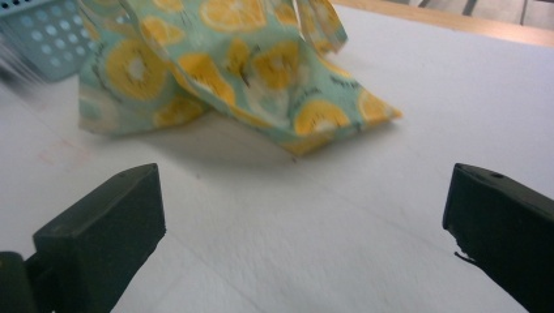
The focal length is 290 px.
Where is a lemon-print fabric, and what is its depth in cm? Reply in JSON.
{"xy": [191, 55], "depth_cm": 18.6}
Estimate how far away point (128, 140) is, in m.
0.256
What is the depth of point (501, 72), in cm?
29.0
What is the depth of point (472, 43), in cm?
33.1
